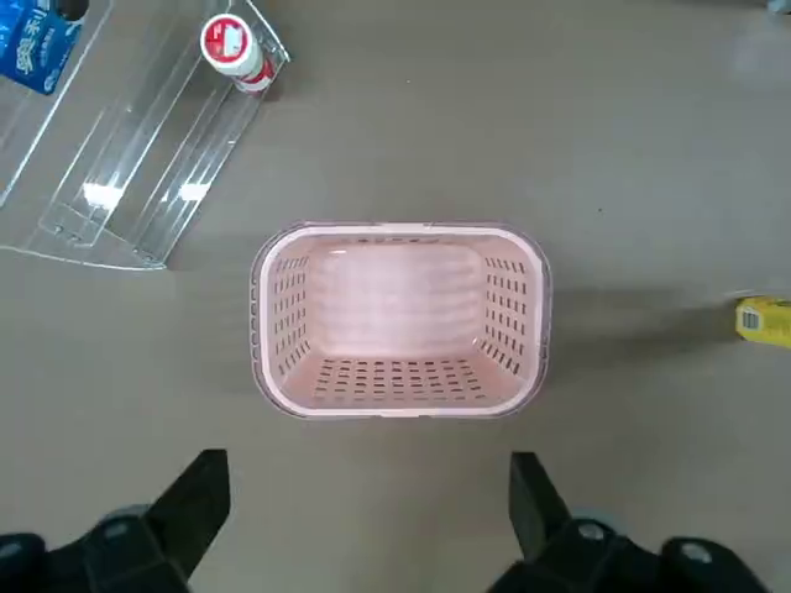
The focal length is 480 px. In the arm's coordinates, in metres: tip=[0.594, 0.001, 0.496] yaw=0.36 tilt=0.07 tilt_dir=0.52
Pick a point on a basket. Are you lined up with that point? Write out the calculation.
Basket: pixel (402, 230)
Where the gripper would land: (373, 298)
Error right in the picture ~ 0.030 m
Error up in the picture ~ 0.085 m
Picture right, in the arm's axes = (cos(yaw), sin(yaw)) = (cos(0.36), sin(0.36)) = (0.936, 0.352)
Picture up, in the arm's axes = (-sin(yaw), cos(yaw)) = (-0.352, 0.936)
Move = error right * picture right + error up * picture up = 0.030 * (0.936, 0.352) + 0.085 * (-0.352, 0.936) = (-0.002, 0.090) m
Target = tip + move = (0.594, 0.001) + (-0.002, 0.090) = (0.592, 0.091) m
Distance to move = sqrt((-0.002)**2 + 0.090**2) = 0.090 m
Lined up (within 0.02 m)? 0.090 >= 0.02, so no
